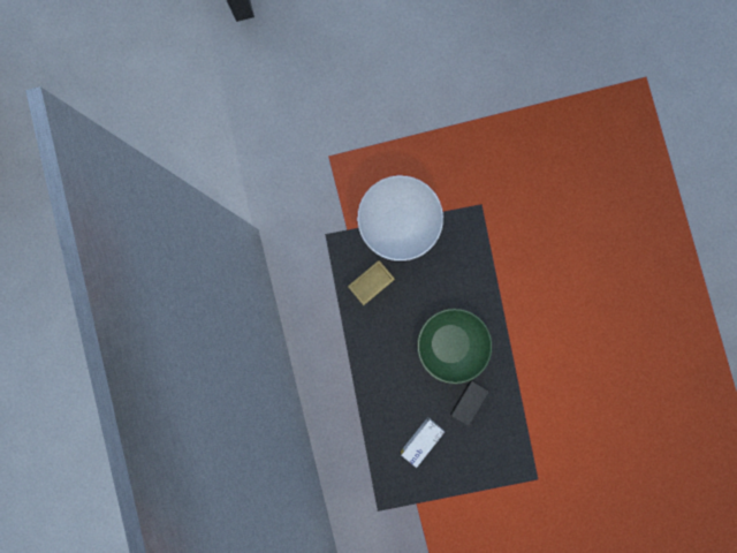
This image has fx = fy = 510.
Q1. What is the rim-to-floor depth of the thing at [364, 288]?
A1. 33 mm.

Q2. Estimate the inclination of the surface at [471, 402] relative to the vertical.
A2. 90°.

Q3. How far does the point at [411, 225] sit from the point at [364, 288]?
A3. 189 mm.

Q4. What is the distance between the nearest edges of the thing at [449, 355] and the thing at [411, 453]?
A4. 98 mm.

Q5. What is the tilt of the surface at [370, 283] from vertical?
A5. 90°.

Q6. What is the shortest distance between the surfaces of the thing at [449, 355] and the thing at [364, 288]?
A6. 121 mm.

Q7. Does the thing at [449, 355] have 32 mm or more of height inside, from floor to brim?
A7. Yes.

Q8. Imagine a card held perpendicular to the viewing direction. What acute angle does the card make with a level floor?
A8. 3°.

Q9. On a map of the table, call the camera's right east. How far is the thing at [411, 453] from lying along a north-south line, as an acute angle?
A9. 38°.

